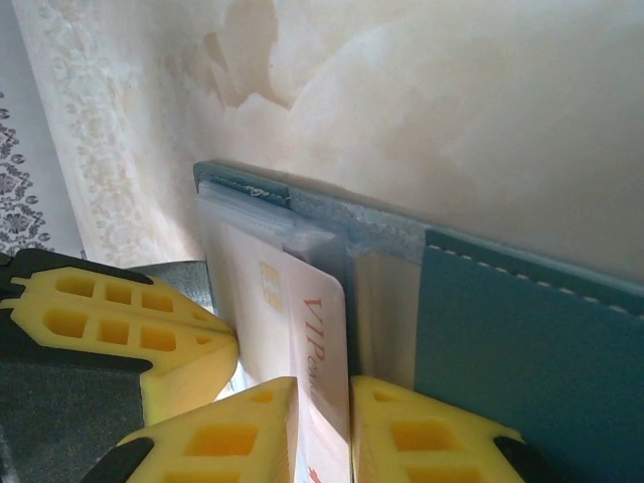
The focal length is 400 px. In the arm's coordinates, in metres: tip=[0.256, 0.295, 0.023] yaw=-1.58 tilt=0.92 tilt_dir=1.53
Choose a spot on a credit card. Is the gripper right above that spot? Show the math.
Credit card: pixel (320, 341)
Going straight down, the gripper lands at: (324, 395)
Gap right in the picture ~ -0.001 m
Gap up in the picture ~ 0.016 m
Picture right, in the arm's axes = (cos(yaw), sin(yaw)) = (cos(-1.58), sin(-1.58)) = (-0.009, -1.000)
Picture up, in the arm's axes = (-sin(yaw), cos(yaw)) = (1.000, -0.009)
Move = gap right * picture right + gap up * picture up = -0.001 * (-0.009, -1.000) + 0.016 * (1.000, -0.009) = (0.016, 0.001) m
Target = tip + move = (0.256, 0.295) + (0.016, 0.001) = (0.272, 0.296) m
Length of the move = sqrt(0.016**2 + 0.001**2) = 0.016 m
Lined up (within 0.02 m)? 0.016 < 0.02, so yes
